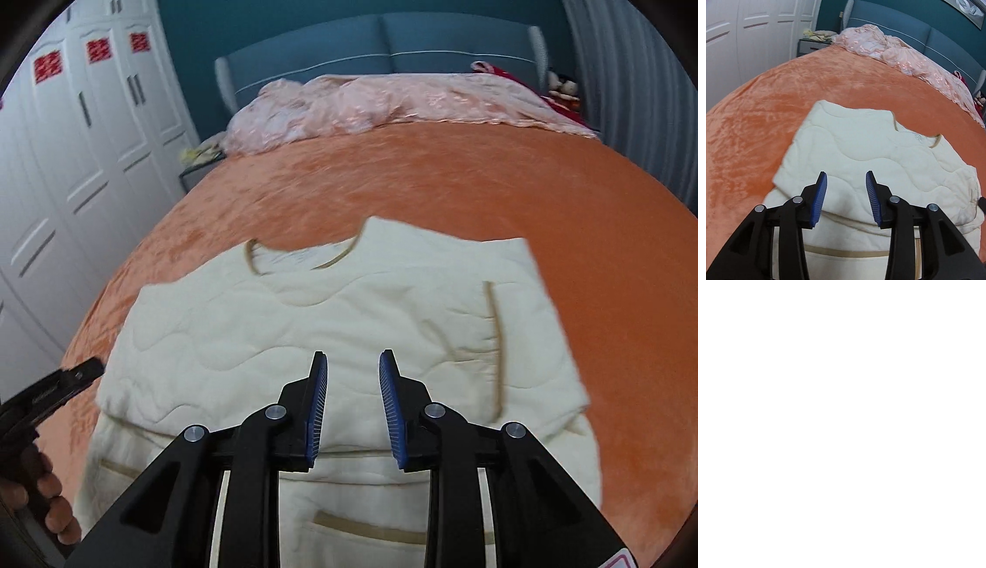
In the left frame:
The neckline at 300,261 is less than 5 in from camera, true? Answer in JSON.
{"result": false}
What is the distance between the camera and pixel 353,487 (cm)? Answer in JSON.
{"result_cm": 14.5}
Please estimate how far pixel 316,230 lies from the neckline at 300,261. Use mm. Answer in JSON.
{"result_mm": 96}
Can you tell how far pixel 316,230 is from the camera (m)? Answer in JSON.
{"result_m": 0.410}
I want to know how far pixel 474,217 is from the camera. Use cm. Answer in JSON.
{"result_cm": 35.7}
